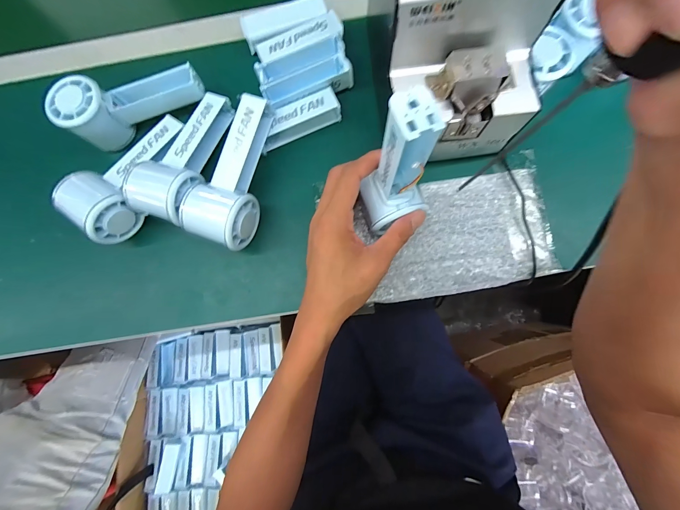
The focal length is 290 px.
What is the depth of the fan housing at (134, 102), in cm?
32.5
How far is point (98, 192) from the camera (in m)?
0.283
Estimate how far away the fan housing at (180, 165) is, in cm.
32.0
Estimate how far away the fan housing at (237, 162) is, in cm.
30.2
